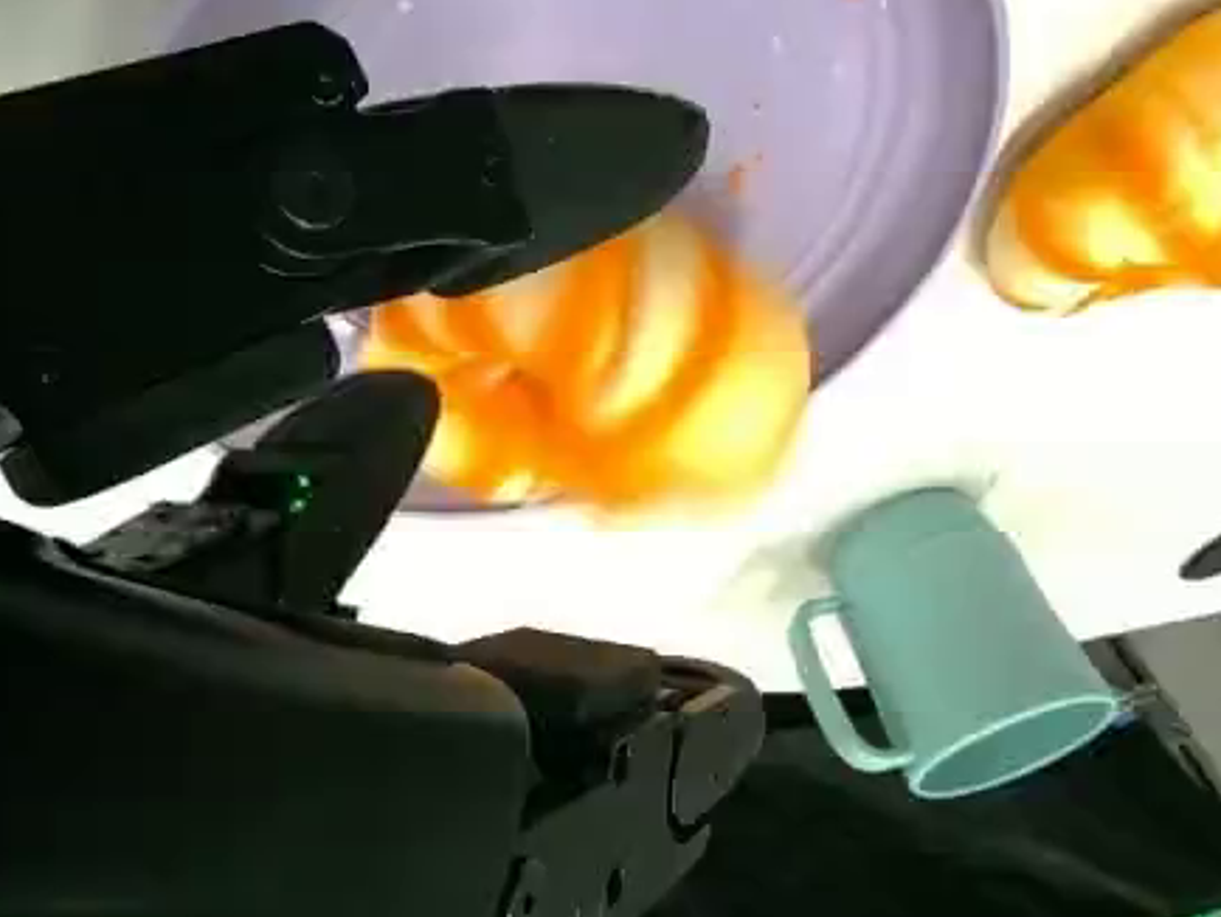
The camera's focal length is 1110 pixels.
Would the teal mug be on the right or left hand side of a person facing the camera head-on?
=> left
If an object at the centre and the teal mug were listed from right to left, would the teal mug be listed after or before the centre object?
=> before
